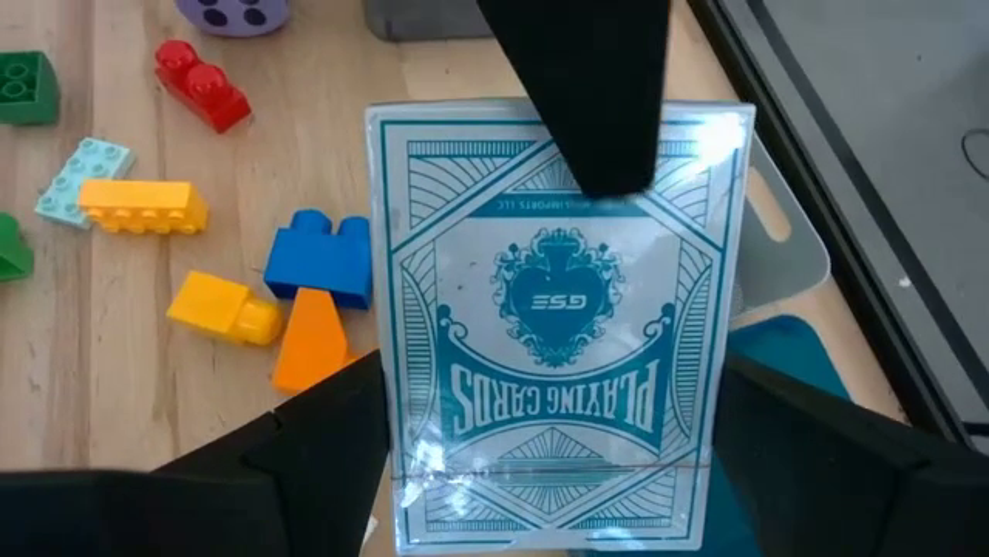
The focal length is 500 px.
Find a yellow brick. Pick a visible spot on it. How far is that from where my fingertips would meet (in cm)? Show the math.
Where the fingertips would meet: pixel (545, 366), depth ≈ 10.9 cm
Yellow brick: pixel (132, 206), depth ≈ 31.4 cm
Forward = object depth − fingertip depth = 31.4 − 10.9 = 20.5 cm
Right of the fingertips ≈ -24.2 cm
Down from the fingertips ≈ -6.6 cm
Straight-line distance = √(forward² + right² + down²) = √(20.5² + (-24.2)² + (-6.6)²) = 32.4 cm
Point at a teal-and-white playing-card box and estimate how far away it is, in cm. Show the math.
Position in the image: (553, 293)
Edges: (379, 328), (727, 321)
Apparent size = √((727 − 379)² + (328 − 321)²) = 348 px
Physical size ≈ 6.2 cm
Distance = focal length × physical size / apparent size = 500 × 6.2 / 348 = 8.9 cm
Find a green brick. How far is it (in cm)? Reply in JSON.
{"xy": [28, 82], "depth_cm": 35.3}
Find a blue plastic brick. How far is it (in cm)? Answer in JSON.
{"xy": [101, 160], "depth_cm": 34.5}
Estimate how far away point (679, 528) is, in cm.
10.2
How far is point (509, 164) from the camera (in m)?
0.08
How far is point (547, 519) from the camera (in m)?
0.10
